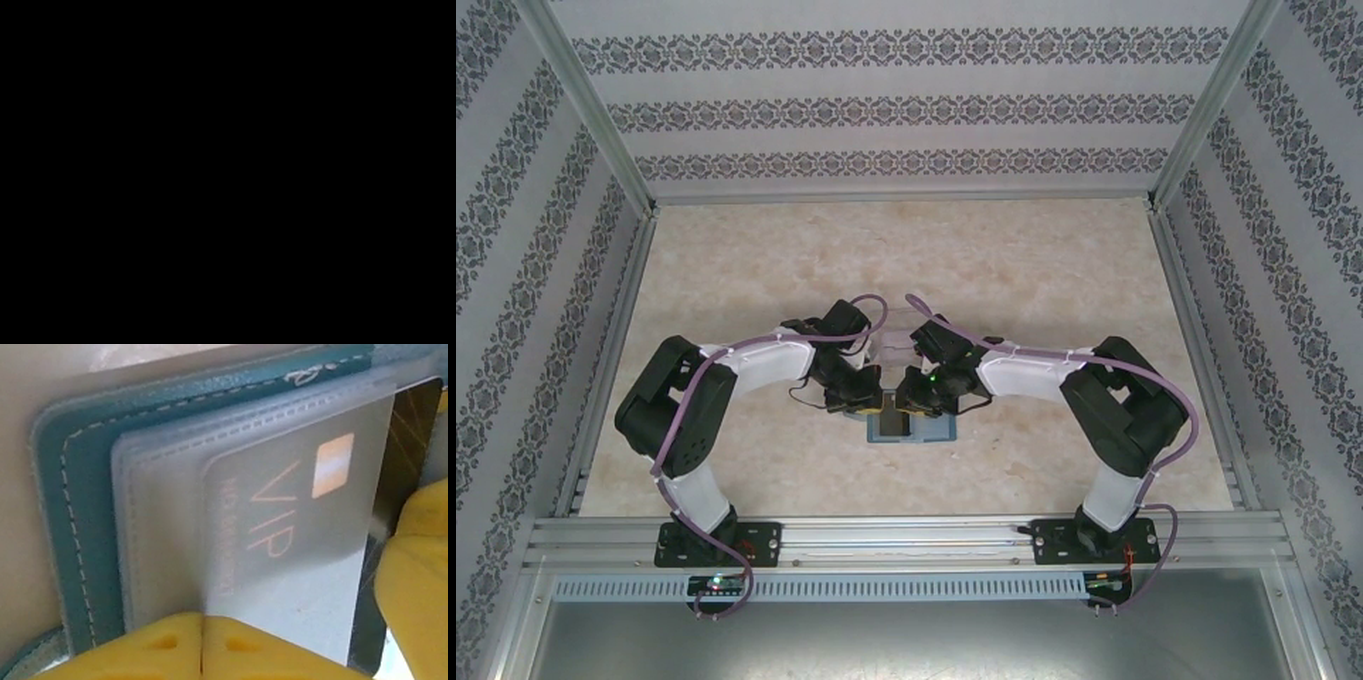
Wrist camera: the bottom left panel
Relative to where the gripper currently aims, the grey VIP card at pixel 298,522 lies 0.7 in to the right and 0.6 in up.
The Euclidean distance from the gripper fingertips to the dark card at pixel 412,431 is 2.2 in.
